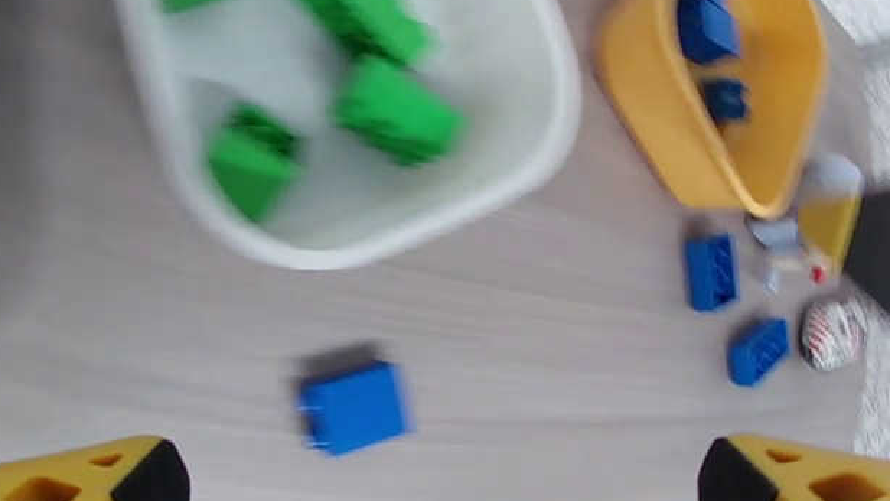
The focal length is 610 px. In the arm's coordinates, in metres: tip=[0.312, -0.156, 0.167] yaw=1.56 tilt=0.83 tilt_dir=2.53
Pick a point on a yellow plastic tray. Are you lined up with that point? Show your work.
Yellow plastic tray: at (635, 81)
Spot straight below the gripper: (214, 377)
Gap right in the picture ≈ 0.206 m
Gap up in the picture ≈ 0.151 m
Picture right, in the arm's axes = (cos(yaw), sin(yaw)) = (cos(1.56), sin(1.56)) = (0.011, 1.000)
Picture up, in the arm's axes = (-sin(yaw), cos(yaw)) = (-1.000, 0.011)
Move = gap right × picture right + gap up × picture up = 0.206 × (0.011, 1.000) + 0.151 × (-1.000, 0.011) = (-0.149, 0.208) m
Goal = tip + move = (0.312, -0.156) + (-0.149, 0.208) = (0.163, 0.052) m
Length of the move = √((-0.149)² + 0.208²) = 0.256 m
Lined up (within 0.02 m)? 0.256 ≥ 0.02, so no
